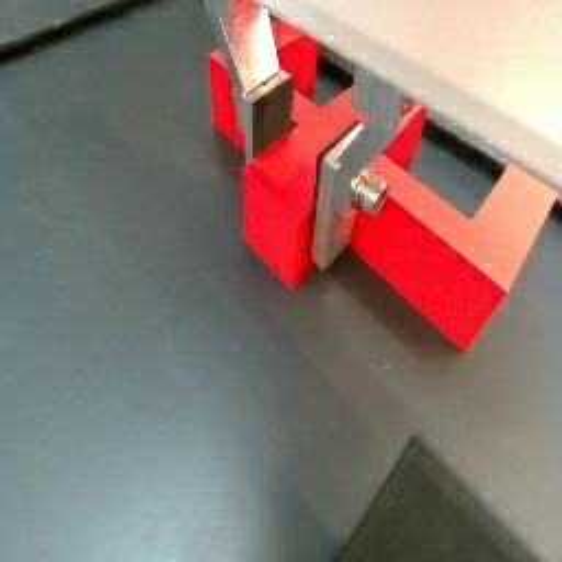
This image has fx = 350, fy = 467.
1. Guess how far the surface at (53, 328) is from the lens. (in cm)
About 12.9 centimetres
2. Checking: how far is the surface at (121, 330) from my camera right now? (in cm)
About 13.0 centimetres
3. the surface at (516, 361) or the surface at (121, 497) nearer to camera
The surface at (121, 497)
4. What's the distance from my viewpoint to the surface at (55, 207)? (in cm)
About 15.8 centimetres
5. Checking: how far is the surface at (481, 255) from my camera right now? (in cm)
About 12.7 centimetres
